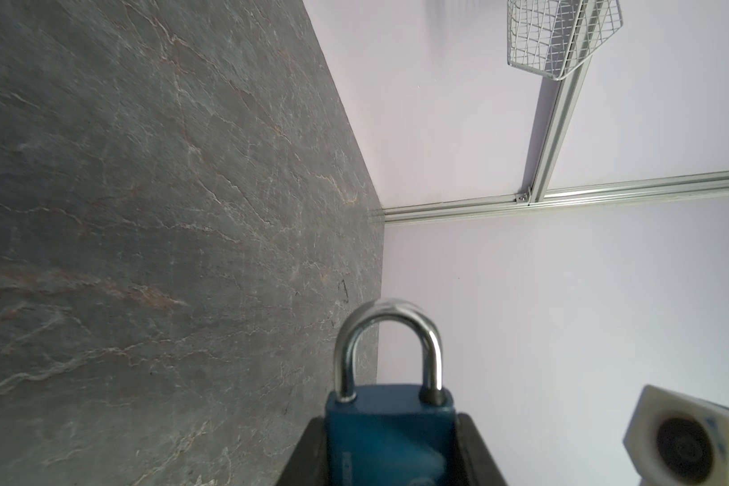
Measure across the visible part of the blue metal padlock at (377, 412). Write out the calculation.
Actual size ≈ 3.5 cm
Opposite edges: (325, 410), (454, 416)
Size in the image = √((454 - 325)² + (416 - 410)²) = 129 px
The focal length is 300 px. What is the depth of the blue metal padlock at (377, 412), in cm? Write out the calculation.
Distance = focal length × actual size / size in the image = 300 × 3.5 / 129 = 8.1 cm
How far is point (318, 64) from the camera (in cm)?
43.8
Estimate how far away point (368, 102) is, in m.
0.565
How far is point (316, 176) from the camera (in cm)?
41.2
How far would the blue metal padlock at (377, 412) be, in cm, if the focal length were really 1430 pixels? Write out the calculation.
Distance = focal length × actual size / size in the image = 1430 × 3.5 / 129 = 38.8 cm
